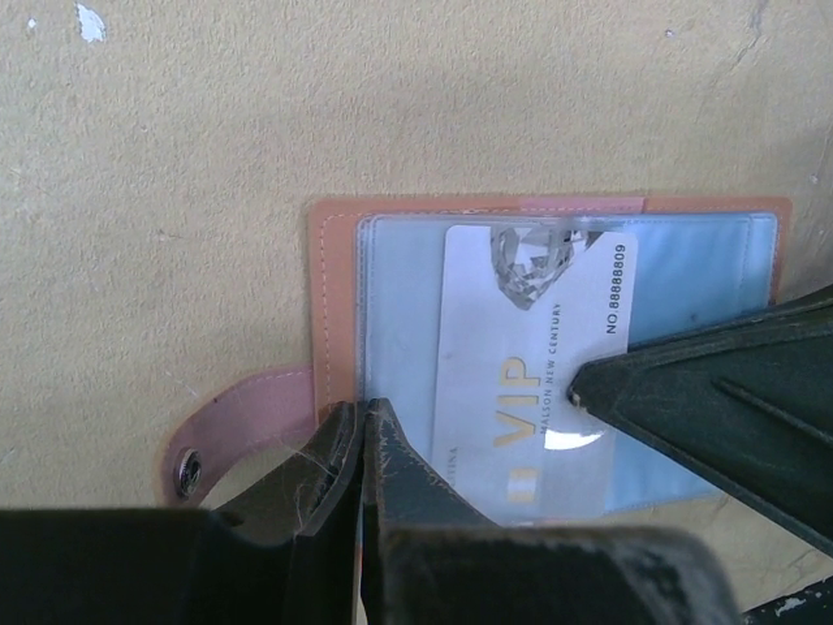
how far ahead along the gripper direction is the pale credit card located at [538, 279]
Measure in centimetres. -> 3.1 centimetres.
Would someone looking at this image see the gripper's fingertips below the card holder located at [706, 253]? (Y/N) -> Y.
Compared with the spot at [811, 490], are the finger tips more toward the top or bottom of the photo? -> Top.
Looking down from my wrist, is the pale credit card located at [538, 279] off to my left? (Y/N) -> N.
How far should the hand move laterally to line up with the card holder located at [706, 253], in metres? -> 0.107 metres to the right.
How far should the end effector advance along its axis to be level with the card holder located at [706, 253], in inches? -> 2.1 inches.
